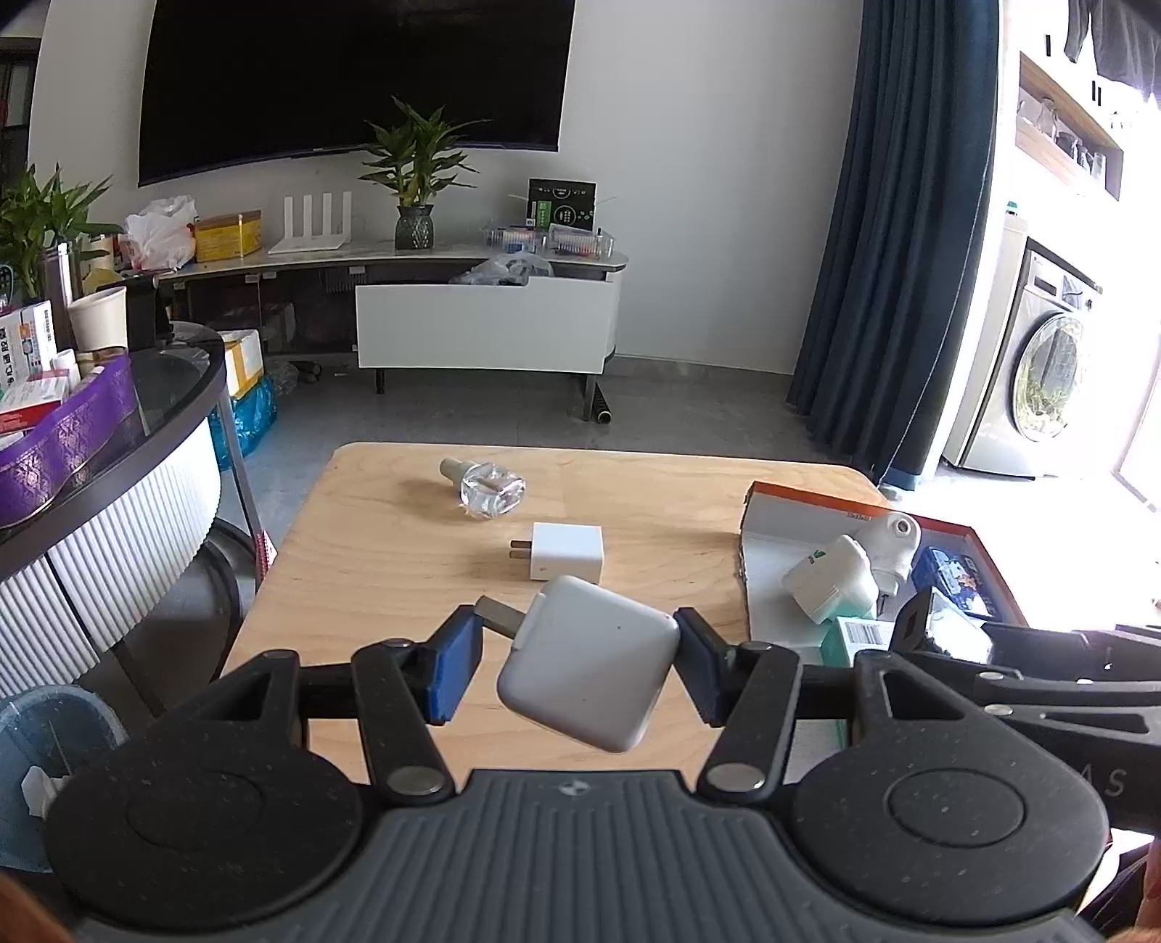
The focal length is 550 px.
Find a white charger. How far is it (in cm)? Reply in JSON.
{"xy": [590, 656], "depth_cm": 12.7}
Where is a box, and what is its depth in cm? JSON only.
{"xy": [236, 233], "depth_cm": 114.9}
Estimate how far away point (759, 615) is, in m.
0.35
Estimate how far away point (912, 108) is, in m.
0.91
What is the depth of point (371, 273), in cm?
115.8
